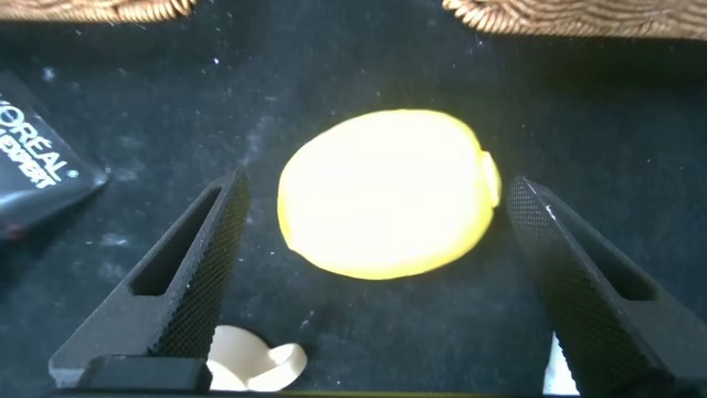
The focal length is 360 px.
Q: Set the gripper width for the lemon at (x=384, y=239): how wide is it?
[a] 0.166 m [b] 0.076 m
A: b
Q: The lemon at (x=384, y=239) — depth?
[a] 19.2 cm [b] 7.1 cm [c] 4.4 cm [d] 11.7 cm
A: d
